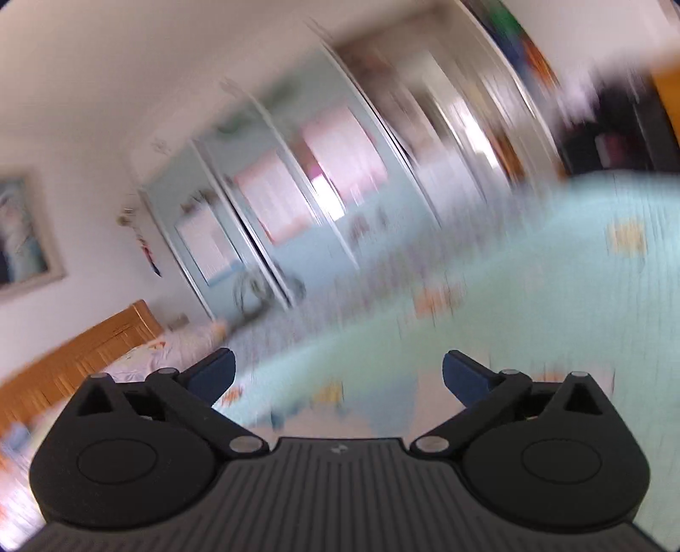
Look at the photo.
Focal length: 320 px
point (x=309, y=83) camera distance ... 2.09 m
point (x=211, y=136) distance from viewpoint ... 2.25 m
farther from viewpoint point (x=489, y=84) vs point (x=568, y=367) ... point (x=489, y=84)
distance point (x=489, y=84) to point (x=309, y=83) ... 1.49 m
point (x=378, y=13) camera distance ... 1.87 m
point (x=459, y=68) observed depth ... 2.09 m
